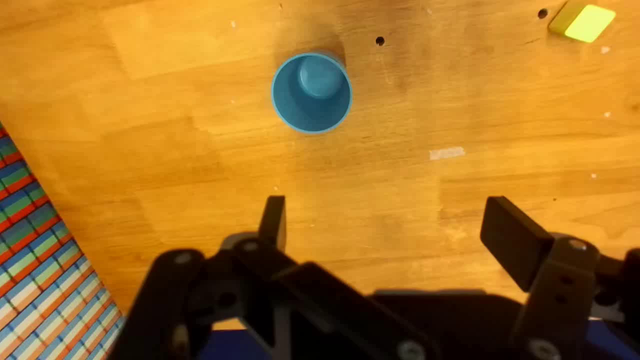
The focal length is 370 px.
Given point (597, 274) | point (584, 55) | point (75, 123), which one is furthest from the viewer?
point (75, 123)

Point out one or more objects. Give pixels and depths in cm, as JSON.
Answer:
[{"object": "cup", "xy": [311, 92], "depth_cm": 45.9}]

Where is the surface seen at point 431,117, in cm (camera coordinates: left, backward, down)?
(-13.9, -46.4, -8.1)

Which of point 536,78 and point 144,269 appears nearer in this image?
point 536,78

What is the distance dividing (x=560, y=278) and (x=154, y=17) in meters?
0.498

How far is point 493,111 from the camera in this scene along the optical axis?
45.0 cm

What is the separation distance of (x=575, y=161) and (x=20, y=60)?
0.746m

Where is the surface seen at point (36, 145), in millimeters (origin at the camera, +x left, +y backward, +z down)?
(442, -570, -55)

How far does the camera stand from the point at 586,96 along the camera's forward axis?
0.428 m

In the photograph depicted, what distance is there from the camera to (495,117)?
453 millimetres

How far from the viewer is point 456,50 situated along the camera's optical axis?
1.386 feet

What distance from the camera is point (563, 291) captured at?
0.287ft

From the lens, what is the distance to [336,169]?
519mm

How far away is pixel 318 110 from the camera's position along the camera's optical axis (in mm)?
439

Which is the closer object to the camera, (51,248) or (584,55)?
(584,55)

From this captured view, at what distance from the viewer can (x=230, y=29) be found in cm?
44.4

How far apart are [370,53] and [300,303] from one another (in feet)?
1.313

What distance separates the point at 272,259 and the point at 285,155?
41.8 centimetres
